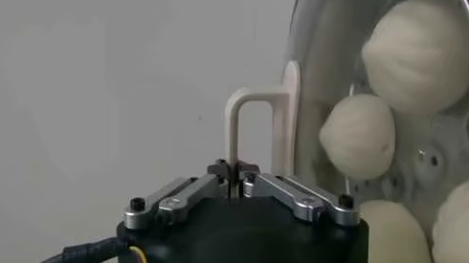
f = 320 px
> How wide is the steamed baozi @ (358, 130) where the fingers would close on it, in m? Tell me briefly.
Just about 0.062 metres.
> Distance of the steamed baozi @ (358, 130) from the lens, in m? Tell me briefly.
Depth: 0.264 metres.
